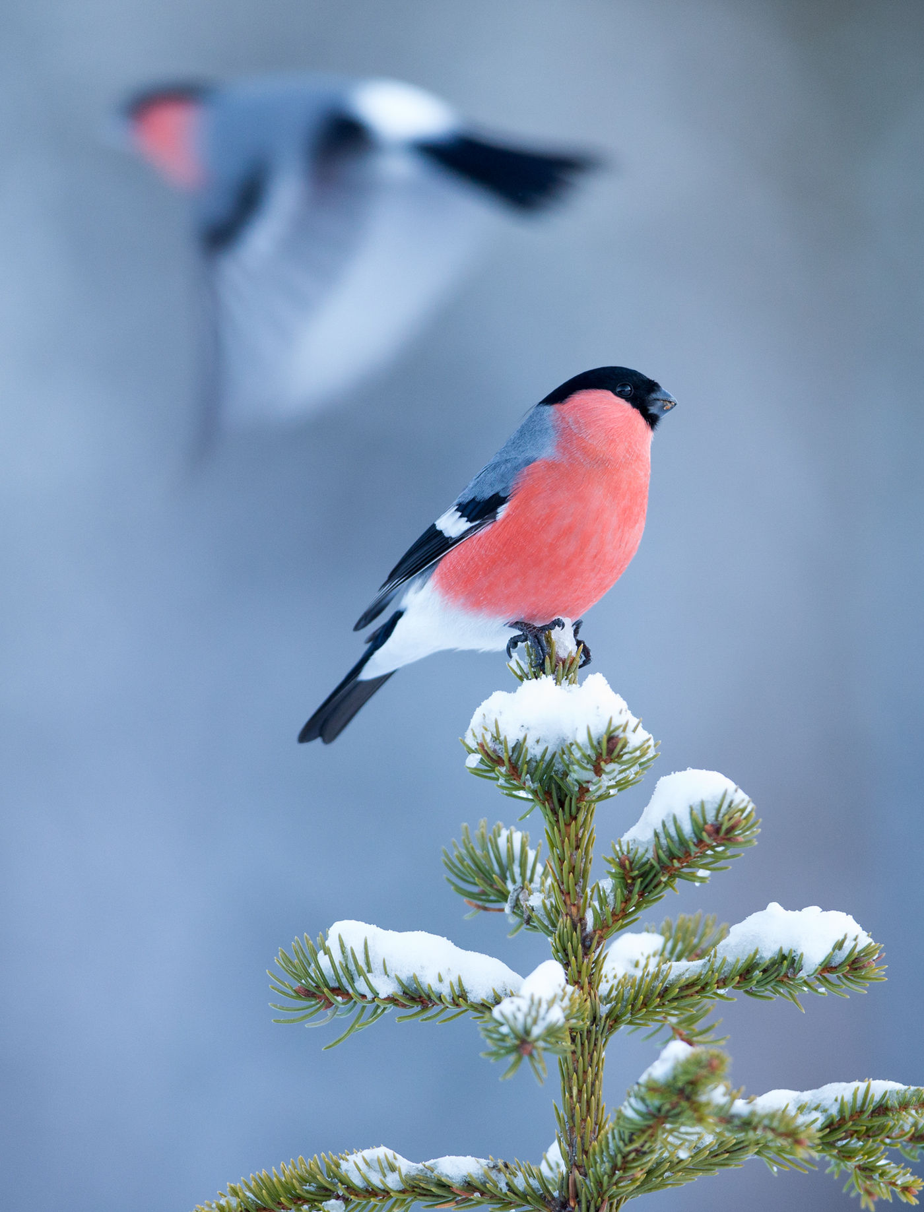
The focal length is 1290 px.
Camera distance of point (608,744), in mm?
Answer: I'd estimate 394mm.
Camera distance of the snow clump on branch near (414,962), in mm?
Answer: I'd estimate 397mm.
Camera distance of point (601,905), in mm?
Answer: I'd estimate 404mm.
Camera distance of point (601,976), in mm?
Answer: I'd estimate 400mm.
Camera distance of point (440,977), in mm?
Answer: I'd estimate 395mm.
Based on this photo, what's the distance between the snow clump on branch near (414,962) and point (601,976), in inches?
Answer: I'd say 2.3in.
